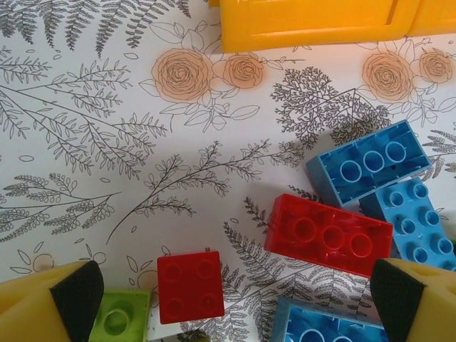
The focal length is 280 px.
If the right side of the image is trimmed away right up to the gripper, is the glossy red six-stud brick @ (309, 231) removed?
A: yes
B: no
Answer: A
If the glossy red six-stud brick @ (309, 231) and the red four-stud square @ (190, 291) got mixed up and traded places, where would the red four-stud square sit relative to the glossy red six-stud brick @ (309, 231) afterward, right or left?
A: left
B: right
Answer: B
